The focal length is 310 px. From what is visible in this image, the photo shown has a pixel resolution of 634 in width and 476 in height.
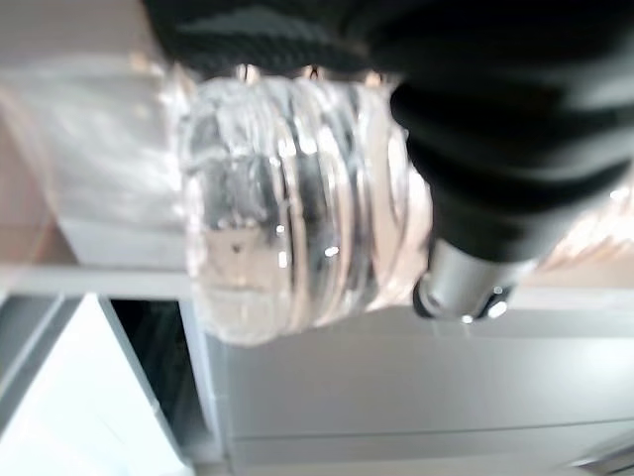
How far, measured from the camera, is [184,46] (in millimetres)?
88

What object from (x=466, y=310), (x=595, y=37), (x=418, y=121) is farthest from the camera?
(x=466, y=310)

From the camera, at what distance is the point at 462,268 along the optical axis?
0.296 ft

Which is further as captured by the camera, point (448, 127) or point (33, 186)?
point (33, 186)

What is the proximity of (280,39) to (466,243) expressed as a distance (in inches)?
2.81

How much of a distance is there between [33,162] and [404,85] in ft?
0.505

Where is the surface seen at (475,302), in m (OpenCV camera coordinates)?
(0.051, 0.016, 0.104)

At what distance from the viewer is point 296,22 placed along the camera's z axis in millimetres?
73

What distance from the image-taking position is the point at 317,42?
8.0cm

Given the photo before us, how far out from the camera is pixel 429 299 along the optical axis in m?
0.114

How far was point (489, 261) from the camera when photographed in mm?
83

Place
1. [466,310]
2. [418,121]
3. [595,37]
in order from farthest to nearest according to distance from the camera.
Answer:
1. [466,310]
2. [418,121]
3. [595,37]

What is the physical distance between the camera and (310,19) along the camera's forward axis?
0.067 meters

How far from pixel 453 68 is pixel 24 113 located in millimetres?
159

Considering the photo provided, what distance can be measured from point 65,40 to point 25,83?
0.024 metres

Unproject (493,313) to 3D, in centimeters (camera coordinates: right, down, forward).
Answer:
(6.1, 2.1, 11.1)

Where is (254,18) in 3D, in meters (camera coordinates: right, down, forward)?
(-0.017, -0.058, 0.076)

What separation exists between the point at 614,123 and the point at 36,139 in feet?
0.606

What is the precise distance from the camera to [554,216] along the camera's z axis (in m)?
0.064

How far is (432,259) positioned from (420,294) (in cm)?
1.8

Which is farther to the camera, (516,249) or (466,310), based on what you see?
(466,310)

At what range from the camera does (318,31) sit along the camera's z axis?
0.074 metres

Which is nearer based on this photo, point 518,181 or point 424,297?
point 518,181
